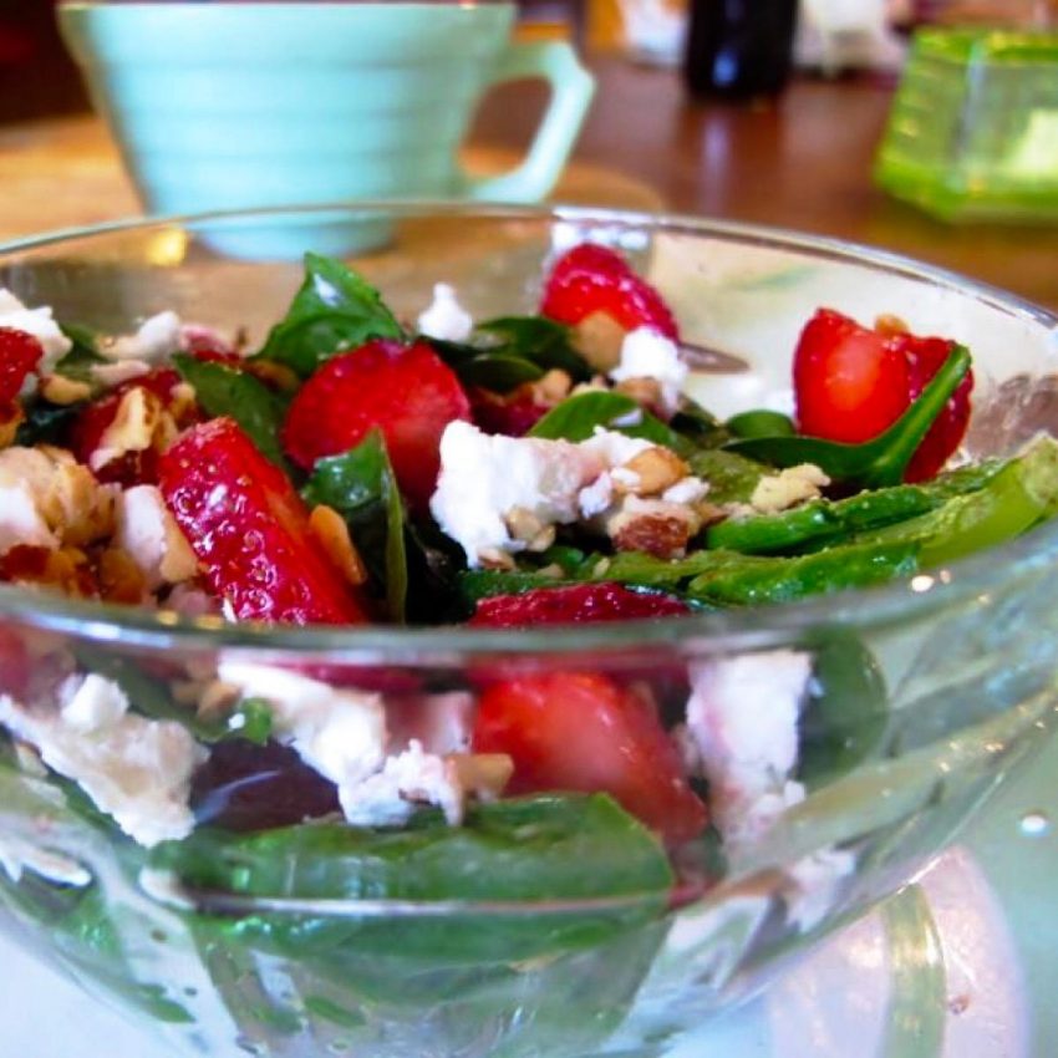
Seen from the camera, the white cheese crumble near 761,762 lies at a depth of 0.244 metres.
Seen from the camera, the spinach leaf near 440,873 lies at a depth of 0.240 metres.
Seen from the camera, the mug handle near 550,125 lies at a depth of 0.585 metres.
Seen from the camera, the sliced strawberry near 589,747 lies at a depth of 0.238 metres.
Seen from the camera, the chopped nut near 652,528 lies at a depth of 0.307 metres.
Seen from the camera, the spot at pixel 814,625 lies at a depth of 0.227 metres.
